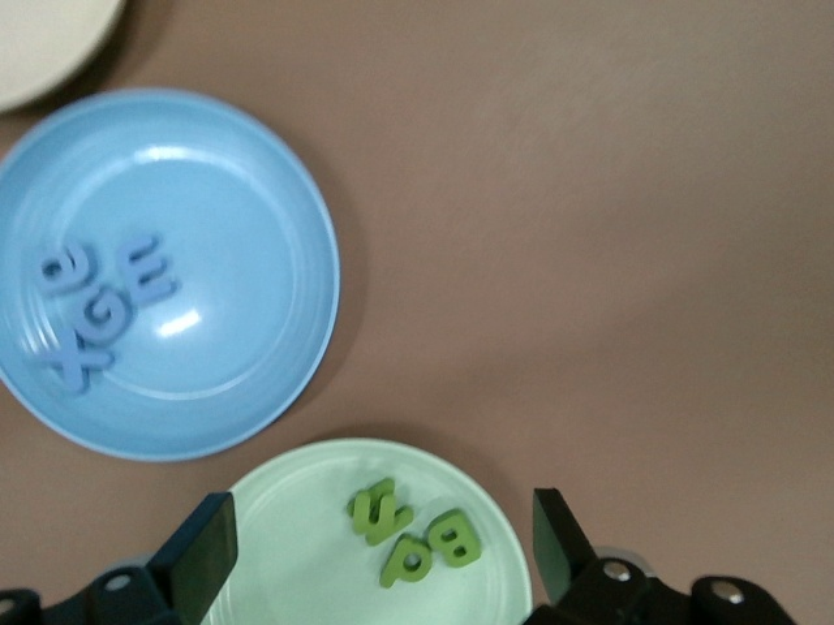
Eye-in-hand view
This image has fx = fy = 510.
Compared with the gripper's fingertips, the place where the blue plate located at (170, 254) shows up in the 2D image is higher.
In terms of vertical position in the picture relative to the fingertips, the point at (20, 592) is further down.
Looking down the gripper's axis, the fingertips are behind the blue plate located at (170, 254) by 0.138 m.
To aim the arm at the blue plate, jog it 0.133 m to the left and 0.079 m up.
